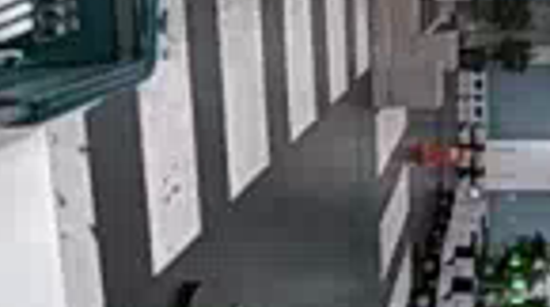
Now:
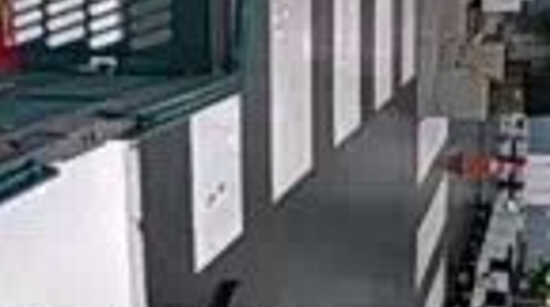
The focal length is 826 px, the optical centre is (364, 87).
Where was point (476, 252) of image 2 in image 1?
[440, 240]
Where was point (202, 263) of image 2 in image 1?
[161, 266]
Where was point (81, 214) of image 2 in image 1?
[4, 213]
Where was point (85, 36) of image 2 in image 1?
out of view
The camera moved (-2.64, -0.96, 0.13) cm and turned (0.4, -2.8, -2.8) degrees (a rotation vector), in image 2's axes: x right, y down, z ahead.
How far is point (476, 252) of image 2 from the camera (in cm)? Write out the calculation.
Same point in image 1: (440, 240)
Lens distortion: small
Corrected for the turn = (440, 240) rotated by (-0.4, 2.8, 2.8) degrees = (473, 251)
Parallax in x = 473 - 476 = -3 px, too small to triangulate
Depth ~ 1065.9 cm
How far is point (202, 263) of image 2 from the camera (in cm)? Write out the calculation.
Same point in image 1: (161, 266)
Lens distortion: small
Corrected for the turn = (161, 266) rotated by (-0.4, 2.8, 2.8) degrees = (195, 261)
Parallax in x = 195 - 202 = -7 px, too small to triangulate
Depth ~ 267.7 cm
